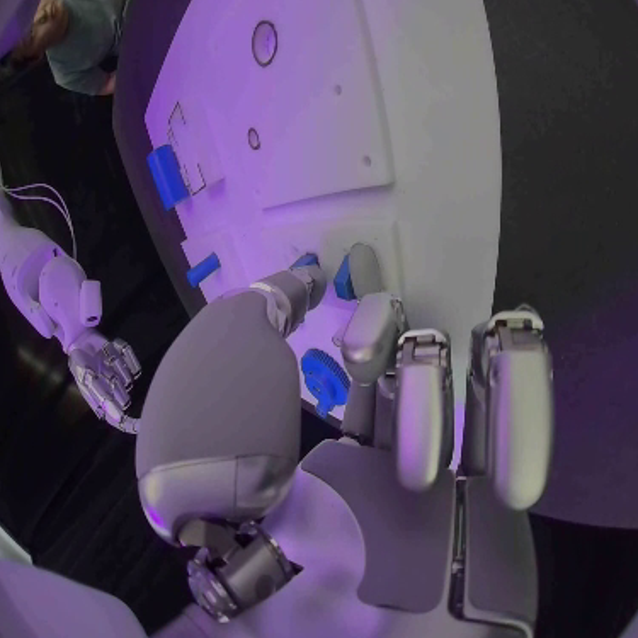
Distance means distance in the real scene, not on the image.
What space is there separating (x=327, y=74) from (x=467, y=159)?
0.241 feet

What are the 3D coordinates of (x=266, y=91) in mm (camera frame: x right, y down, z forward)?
(-34, -110, 111)

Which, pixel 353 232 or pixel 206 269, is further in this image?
pixel 206 269

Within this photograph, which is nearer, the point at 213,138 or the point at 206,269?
the point at 213,138

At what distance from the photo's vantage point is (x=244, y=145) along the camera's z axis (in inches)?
5.70

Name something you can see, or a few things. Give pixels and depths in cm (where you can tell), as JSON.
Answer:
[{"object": "palm", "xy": [317, 584]}, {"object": "peg", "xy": [346, 283], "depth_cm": 12.6}]

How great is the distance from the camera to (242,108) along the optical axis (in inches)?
5.09

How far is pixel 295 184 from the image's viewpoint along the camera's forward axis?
13.4 cm

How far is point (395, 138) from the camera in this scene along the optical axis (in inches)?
3.59

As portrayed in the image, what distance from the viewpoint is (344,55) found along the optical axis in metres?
0.078

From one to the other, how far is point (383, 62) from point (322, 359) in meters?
0.197

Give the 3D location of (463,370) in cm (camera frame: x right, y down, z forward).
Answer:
(9.5, 2.8, 13.2)

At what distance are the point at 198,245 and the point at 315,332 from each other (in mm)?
196

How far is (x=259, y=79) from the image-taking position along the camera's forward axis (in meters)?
0.110

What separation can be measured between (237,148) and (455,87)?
0.488 feet

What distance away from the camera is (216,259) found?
25.1cm

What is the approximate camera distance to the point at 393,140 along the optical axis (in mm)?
92

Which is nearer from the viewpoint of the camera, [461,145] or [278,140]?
[461,145]
